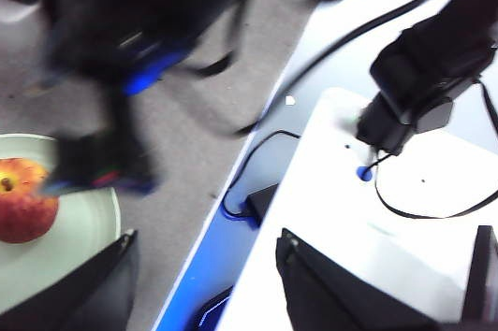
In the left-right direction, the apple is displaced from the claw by 6.6 inches to the left.
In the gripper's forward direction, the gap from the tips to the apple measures 8.3 inches.
